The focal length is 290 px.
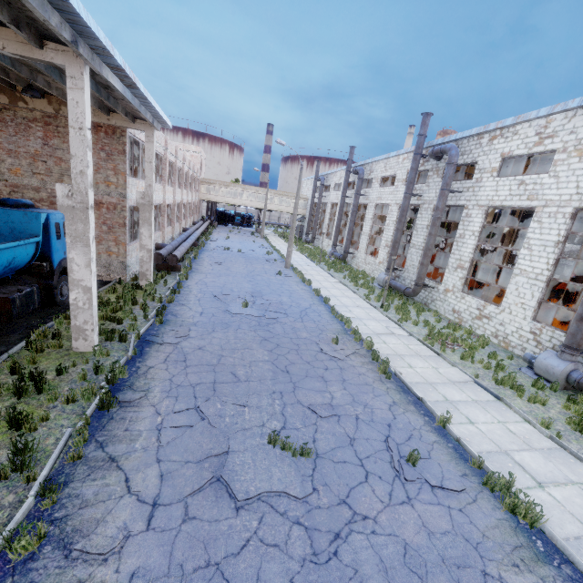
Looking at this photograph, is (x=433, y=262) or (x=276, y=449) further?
(x=433, y=262)

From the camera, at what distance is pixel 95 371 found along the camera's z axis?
7.93 m

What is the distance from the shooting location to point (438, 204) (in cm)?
1853

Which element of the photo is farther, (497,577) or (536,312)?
(536,312)

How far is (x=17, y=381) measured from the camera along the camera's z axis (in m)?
7.32

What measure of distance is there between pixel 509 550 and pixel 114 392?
8883mm

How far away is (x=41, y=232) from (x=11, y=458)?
26.0 feet

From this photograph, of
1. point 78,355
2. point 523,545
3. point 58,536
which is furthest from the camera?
point 78,355

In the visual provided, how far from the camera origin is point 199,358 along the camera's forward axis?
9.60m

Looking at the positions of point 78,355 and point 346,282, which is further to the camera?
point 346,282

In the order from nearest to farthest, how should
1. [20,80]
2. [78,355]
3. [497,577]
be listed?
[497,577] → [78,355] → [20,80]

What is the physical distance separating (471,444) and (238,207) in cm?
7367

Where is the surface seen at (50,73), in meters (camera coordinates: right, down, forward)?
(-7.18, -6.50, 8.69)

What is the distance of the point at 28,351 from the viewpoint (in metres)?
8.60

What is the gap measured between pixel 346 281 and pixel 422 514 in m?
20.1

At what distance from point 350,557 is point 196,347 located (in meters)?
7.42

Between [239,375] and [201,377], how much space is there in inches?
43.4

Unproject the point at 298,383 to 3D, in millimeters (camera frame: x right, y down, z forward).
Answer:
(211, 2862, 9023)

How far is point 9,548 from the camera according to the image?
4031 millimetres

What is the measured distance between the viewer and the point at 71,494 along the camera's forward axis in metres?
4.91

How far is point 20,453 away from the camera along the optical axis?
5402mm

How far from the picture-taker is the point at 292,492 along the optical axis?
547cm

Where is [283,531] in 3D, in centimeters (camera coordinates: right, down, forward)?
(-13, 399, 484)
